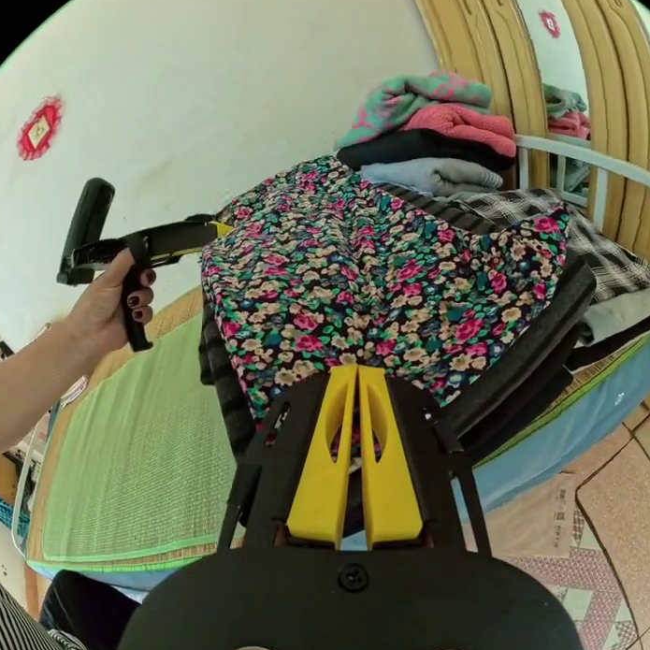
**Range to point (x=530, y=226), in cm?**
Around 16.4 cm

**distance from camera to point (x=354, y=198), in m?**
Around 0.300 m

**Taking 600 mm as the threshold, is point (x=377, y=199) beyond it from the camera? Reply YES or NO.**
NO

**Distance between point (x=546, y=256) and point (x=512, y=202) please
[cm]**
Around 29.6 cm

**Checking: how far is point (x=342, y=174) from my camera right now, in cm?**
Around 31.7 cm

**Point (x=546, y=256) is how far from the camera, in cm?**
Around 15.2 cm

